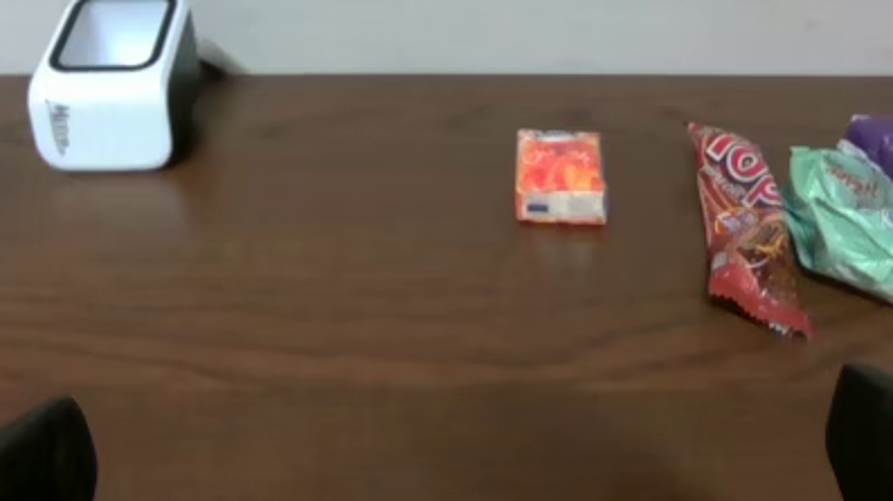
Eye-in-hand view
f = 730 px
If the photo were rotated 180 degrees, which side of the white box-shaped scanner would the red sachet near (750, 241) be on, left or right?
left
If the arm picks up objects in order from the right of the image to the left, which does it grab first, the white box-shaped scanner or the red sachet near (750, 241)?
the red sachet
Suppose the image is a map with north at the bottom. Is the red sachet near (750, 241) north of the white box-shaped scanner?
yes
